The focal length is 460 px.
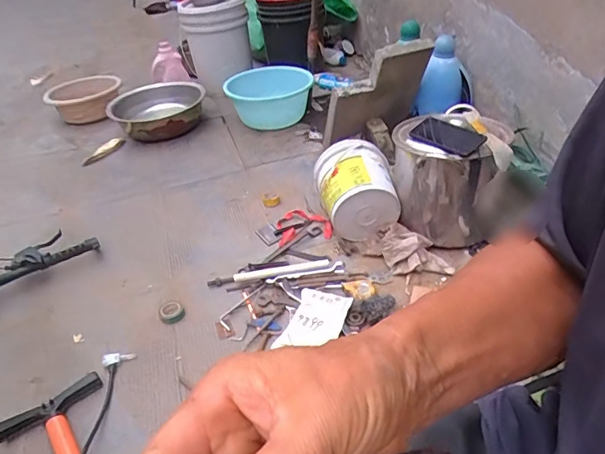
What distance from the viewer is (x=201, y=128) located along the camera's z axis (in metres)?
1.808

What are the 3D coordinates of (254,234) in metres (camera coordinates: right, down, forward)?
(-0.135, 0.022, 1.299)

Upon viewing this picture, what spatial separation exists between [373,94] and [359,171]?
0.373 m

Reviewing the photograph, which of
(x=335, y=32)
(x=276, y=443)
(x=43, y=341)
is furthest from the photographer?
(x=335, y=32)

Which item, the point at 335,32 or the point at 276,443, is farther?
the point at 335,32

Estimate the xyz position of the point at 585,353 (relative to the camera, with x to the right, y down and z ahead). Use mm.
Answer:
(162, 72, 263)

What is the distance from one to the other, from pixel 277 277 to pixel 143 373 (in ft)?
1.171

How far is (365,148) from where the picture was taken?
1145 millimetres

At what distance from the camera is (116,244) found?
1.258 m

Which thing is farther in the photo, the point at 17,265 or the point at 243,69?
the point at 243,69

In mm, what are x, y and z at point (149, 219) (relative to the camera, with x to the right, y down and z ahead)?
(-447, -23, 1346)

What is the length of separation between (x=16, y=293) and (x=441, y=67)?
1279 millimetres

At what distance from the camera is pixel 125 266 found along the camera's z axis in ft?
3.886

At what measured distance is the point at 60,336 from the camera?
1.026 metres

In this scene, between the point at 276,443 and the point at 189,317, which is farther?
the point at 189,317

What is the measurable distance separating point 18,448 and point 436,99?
4.420 feet

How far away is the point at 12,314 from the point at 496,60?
4.541 feet

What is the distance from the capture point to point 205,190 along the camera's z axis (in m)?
1.495

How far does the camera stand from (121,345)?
99.5 centimetres

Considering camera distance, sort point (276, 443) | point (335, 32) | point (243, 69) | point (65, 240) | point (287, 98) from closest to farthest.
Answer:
point (276, 443)
point (65, 240)
point (287, 98)
point (243, 69)
point (335, 32)

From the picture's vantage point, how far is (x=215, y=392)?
0.583 ft

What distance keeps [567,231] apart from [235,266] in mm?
972

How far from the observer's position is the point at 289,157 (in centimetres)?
160.4
